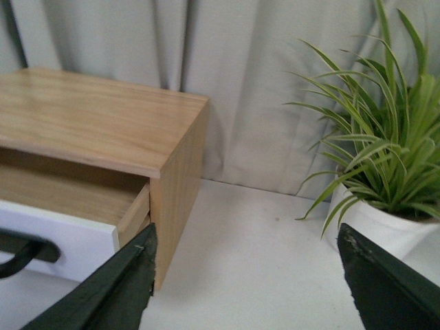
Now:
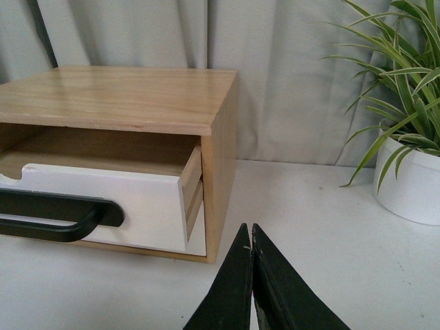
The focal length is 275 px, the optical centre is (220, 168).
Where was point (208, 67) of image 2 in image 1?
[181, 89]
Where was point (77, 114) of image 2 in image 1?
[30, 137]
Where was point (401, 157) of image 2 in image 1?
[347, 205]
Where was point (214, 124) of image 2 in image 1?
[164, 166]
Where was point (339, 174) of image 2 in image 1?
[298, 206]
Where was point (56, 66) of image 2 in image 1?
[24, 65]
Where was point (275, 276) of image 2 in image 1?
on the gripper
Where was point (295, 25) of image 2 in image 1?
[268, 62]
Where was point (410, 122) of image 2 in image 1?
[362, 172]
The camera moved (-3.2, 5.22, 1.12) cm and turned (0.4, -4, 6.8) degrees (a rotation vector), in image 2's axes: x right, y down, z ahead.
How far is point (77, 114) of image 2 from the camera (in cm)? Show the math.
Same point in image 1: (30, 137)
Lens distortion: small
Without the rotation = (30, 137) rotated by (-0.4, 4, -6.8) degrees = (55, 161)
Disparity in y = 161 - 114 = 47 px
Pixels from centre = 161 - 168 = -7 px
Depth = (focal length * move down - pixels from centre * move ahead) / disparity = (275 * 5.22 - (-7) * 1.12) / 47 = (1435.5 - (-7.84)) / 47 = 1443.34 / 47 = 30.7 cm
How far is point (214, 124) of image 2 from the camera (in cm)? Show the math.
Same point in image 1: (164, 166)
Lens distortion: small
Without the rotation = (164, 166) rotated by (-0.4, 4, -6.8) degrees = (184, 173)
Disparity in y = 173 - 124 = 49 px
Pixels from centre = 173 - 168 = 5 px
Depth = (focal length * move down - pixels from centre * move ahead) / disparity = (275 * 5.22 - 5 * 1.12) / 49 = (1435.5 - 5.6) / 49 = 1429.9 / 49 = 29.2 cm
